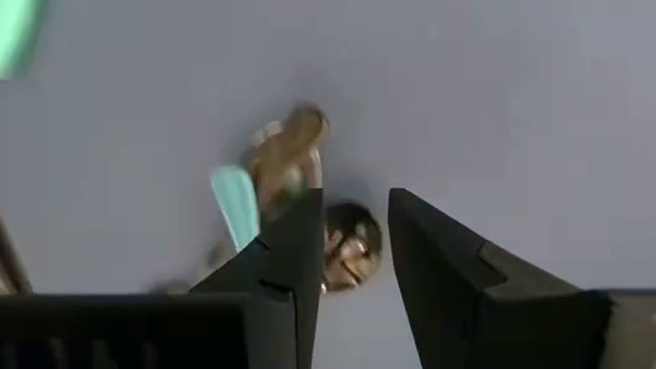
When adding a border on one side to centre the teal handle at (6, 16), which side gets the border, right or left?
left

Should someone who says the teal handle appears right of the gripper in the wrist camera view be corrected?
yes

